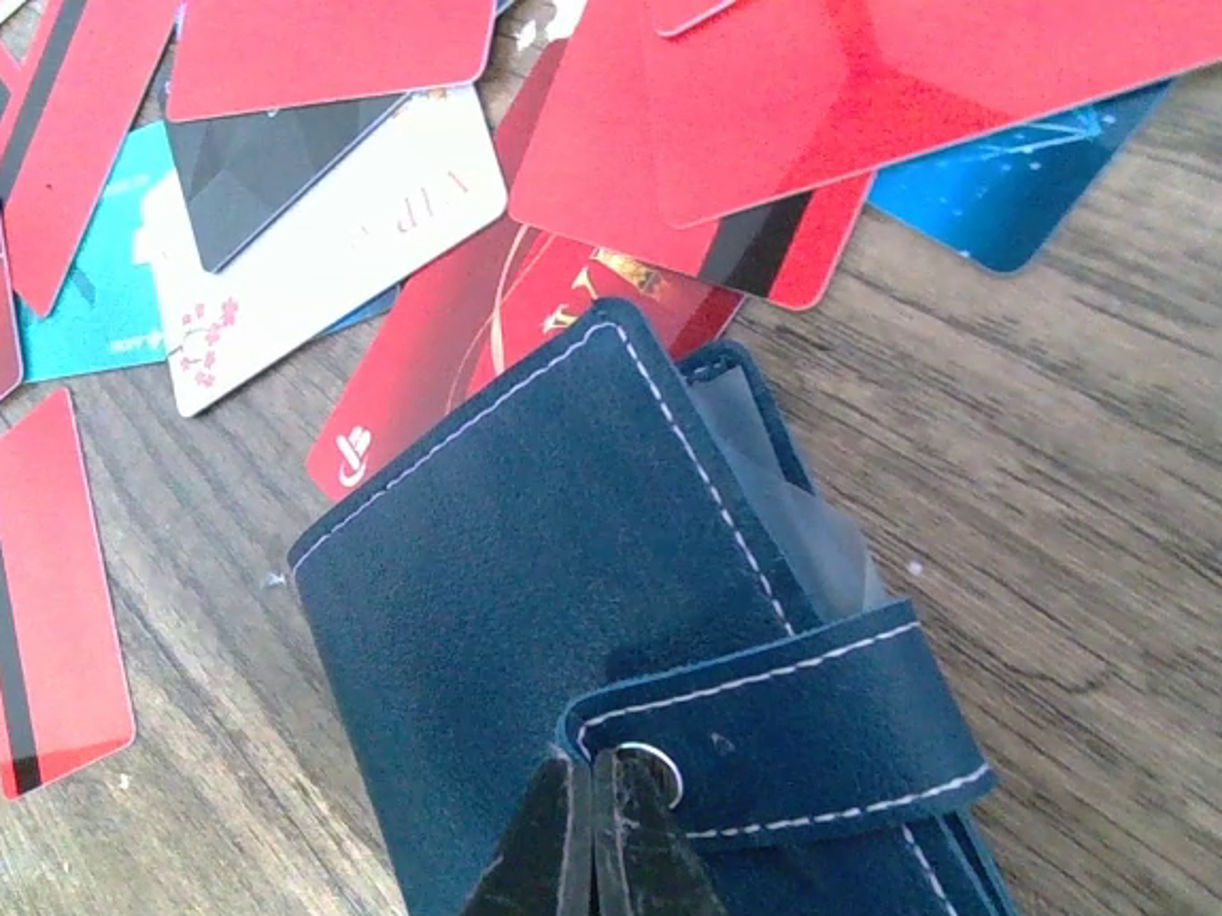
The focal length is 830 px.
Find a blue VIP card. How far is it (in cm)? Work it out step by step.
Location: (991, 196)
Edge pixels: (1014, 129), (1048, 236)
Apparent size = sqrt((1048 - 1014)^2 + (236 - 129)^2) = 112 px
Physical size: about 1.4 cm
Distance from the camera = focal length * physical size / apparent size = 830 * 1.4 / 112 = 10.4 cm
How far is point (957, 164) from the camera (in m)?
0.100
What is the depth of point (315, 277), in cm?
15.3
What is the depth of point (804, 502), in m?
0.100
